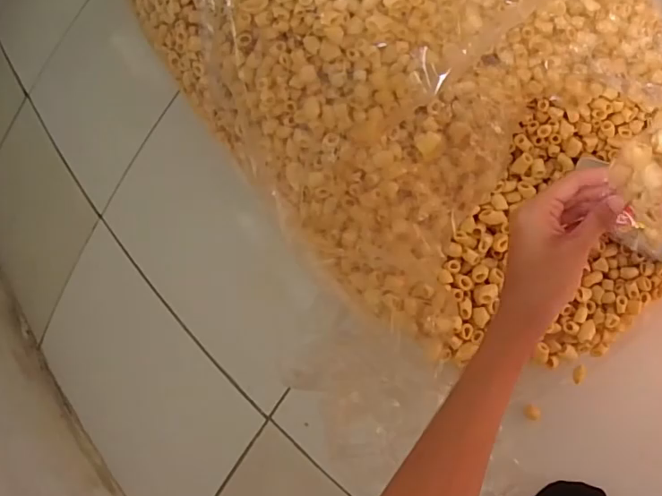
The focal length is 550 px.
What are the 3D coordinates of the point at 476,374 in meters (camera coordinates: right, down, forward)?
(0.088, 0.078, 0.323)

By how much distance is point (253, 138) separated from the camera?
50.3 centimetres

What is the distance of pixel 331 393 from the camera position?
1.558ft

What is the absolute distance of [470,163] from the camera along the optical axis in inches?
18.89

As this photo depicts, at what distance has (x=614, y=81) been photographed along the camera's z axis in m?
0.435

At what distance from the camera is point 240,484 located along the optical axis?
25.04 inches

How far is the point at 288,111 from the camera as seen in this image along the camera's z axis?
0.476m

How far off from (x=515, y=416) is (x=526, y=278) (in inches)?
9.07

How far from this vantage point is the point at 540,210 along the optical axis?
328mm

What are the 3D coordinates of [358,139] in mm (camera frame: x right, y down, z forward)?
(21, -93, 473)

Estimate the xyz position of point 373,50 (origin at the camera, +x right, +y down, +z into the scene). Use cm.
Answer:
(2.6, -16.7, 44.9)

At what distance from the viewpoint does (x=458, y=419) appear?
31.3 centimetres

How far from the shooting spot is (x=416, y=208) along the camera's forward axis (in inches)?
19.03
